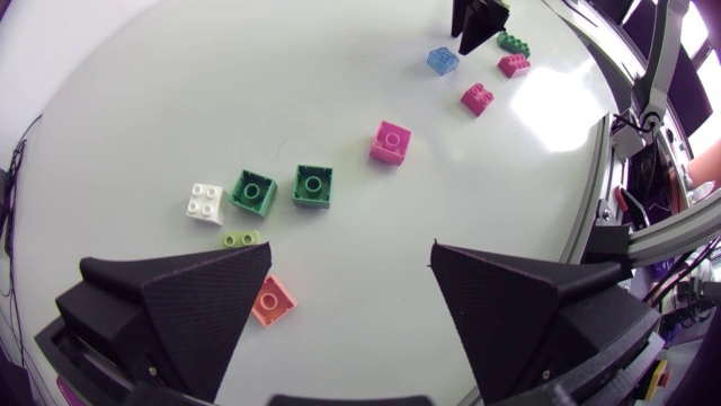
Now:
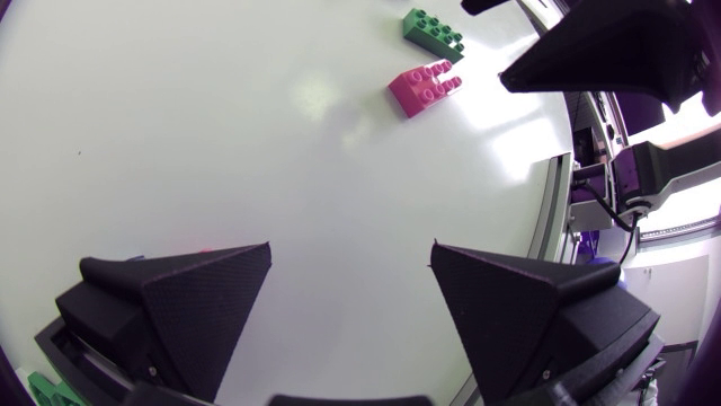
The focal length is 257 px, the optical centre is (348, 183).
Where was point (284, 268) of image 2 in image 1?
[472, 117]
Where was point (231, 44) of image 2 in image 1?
[429, 38]
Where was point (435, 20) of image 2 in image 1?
[512, 37]
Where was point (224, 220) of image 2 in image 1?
[446, 94]
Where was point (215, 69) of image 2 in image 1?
[426, 46]
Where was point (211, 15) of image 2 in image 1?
[413, 25]
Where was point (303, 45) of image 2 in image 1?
[458, 44]
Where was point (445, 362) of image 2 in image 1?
[555, 203]
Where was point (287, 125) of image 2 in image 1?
[462, 70]
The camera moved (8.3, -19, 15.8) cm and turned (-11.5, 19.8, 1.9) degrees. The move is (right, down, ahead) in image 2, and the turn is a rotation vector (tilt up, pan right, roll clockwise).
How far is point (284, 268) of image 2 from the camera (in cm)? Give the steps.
Match in image 1: (472, 117)
Lens distortion: too large to triangulate
Estimated depth ~ 13.4 cm
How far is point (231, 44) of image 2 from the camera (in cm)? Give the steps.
Match in image 1: (429, 38)
Lens distortion: too large to triangulate
Estimated depth ~ 14.3 cm
